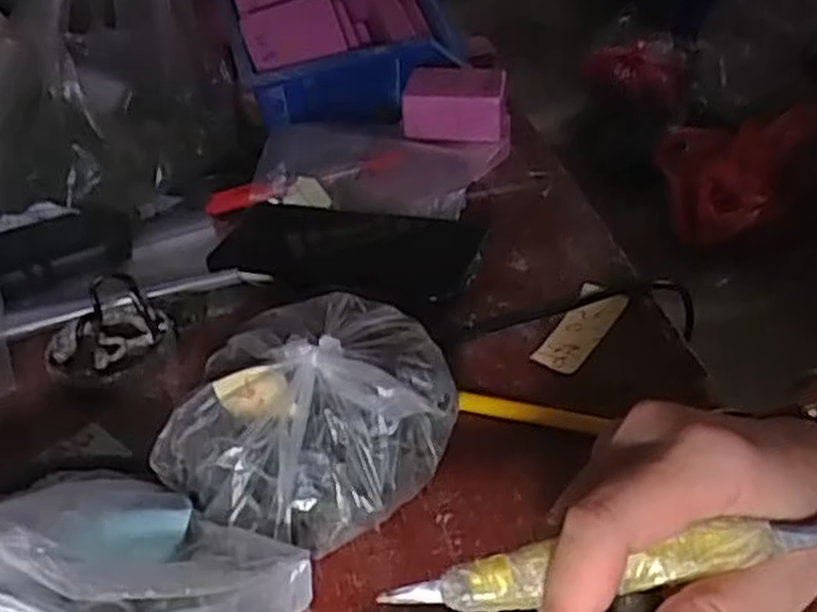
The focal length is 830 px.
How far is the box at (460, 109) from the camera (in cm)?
58.8
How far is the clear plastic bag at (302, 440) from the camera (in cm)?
36.4
